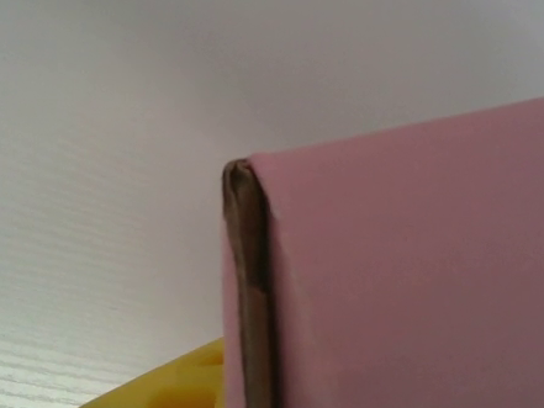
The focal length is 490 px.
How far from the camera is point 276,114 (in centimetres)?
23.1

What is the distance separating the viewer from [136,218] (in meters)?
0.21

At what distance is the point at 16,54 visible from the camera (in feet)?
0.61

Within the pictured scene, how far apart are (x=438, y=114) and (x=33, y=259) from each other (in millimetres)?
215

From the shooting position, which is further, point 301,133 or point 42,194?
point 301,133

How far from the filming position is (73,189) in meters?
0.20

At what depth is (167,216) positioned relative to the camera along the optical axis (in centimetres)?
21.8

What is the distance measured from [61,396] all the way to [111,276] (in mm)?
56

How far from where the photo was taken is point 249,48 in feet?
0.73

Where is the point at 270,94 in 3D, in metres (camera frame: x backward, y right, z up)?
(-0.228, -0.001, 0.052)

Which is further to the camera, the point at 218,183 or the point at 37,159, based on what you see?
the point at 218,183

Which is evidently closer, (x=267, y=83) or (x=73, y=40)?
(x=73, y=40)

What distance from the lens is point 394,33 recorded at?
0.25 metres

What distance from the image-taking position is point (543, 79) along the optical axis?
292 mm

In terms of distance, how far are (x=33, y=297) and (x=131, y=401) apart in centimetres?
15.8

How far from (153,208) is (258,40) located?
0.301 ft

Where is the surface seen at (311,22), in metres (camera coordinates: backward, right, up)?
(-0.231, 0.019, 0.088)
